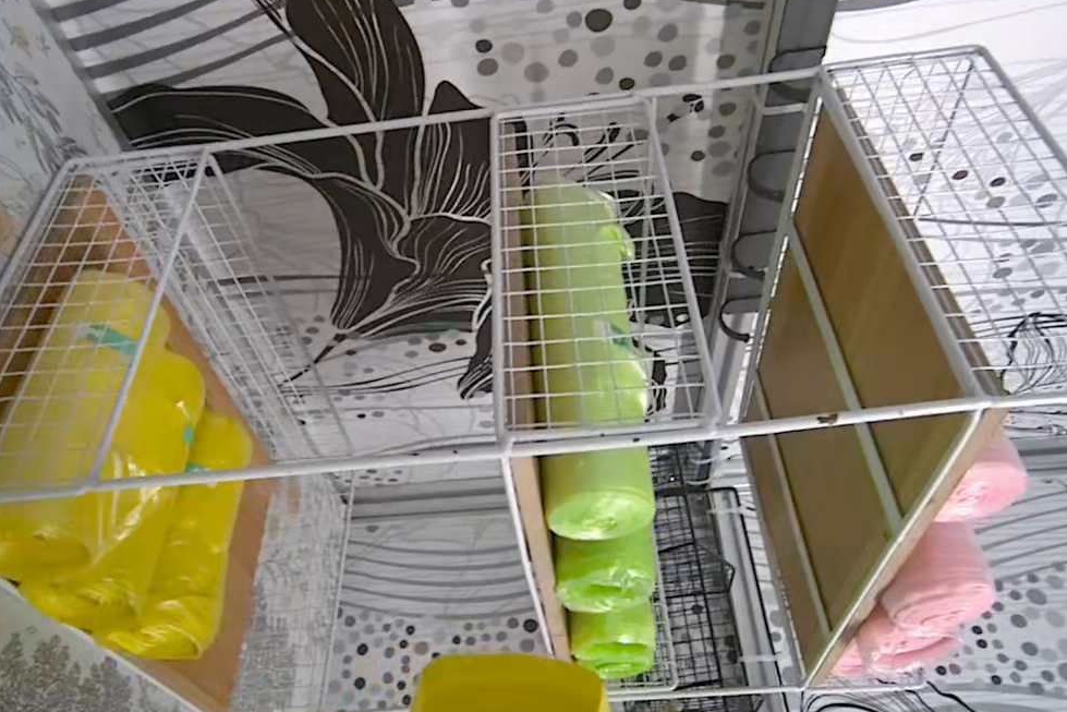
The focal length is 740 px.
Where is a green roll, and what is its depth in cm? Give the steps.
Pixel: (611, 638)
Edge pixels: (573, 650), (656, 635)
Size in pixels = sqrt((656 - 573)^2 + (650 - 635)^2) = 84 px
Real size ≈ 4.9 cm
Distance from the camera = focal length * real size / size in pixels = 740 * 4.9 / 84 = 43.2 cm
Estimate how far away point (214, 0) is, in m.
0.431
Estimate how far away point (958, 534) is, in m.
0.357
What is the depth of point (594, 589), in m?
0.380
